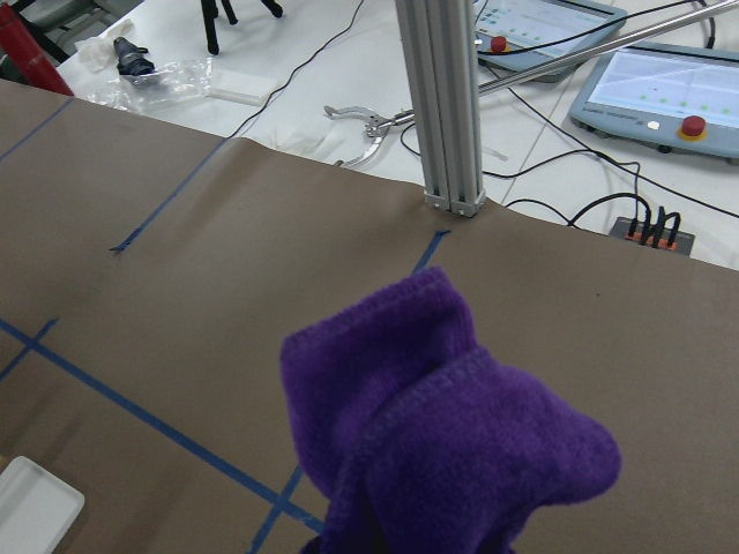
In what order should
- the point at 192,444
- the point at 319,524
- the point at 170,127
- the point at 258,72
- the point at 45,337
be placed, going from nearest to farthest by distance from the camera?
the point at 319,524
the point at 192,444
the point at 45,337
the point at 170,127
the point at 258,72

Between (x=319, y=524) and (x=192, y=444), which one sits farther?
(x=192, y=444)

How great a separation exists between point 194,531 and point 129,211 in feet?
1.56

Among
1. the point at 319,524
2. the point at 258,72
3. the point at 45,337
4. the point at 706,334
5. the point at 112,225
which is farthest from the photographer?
the point at 258,72

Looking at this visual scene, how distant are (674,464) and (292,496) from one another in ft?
1.08

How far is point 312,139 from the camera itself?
0.96 m

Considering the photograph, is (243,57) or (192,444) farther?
(243,57)

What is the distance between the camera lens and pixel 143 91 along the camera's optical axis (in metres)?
1.15

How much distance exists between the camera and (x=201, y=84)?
44.39 inches

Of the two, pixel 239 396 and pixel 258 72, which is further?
pixel 258 72

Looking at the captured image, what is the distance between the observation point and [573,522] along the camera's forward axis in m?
0.43

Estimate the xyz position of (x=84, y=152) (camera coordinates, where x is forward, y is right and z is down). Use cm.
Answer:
(89.2, -47.8, -20.5)

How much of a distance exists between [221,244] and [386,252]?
0.22m

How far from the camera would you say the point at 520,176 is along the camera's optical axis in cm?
80.6

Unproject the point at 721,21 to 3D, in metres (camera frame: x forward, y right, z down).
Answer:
(0.897, 0.593, -0.430)

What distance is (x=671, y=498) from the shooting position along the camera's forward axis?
0.42m

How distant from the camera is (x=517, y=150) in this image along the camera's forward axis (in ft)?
2.75

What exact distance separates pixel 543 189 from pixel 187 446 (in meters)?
0.58

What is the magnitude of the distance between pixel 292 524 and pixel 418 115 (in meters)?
0.41

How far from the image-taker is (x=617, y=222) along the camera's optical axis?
2.328 ft

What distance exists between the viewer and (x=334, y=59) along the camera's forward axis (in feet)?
3.62

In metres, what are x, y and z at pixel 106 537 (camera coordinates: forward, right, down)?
(0.498, -0.247, 0.246)

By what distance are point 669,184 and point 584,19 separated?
0.40m
